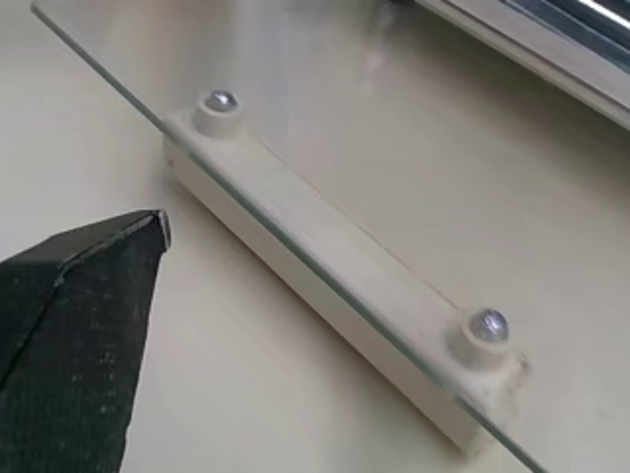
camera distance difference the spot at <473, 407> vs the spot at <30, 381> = 11.7 centimetres.
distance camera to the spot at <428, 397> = 19.7 centimetres.
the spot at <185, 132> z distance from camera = 23.6 centimetres.
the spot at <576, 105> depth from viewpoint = 31.3 centimetres.
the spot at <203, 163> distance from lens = 23.5 centimetres.
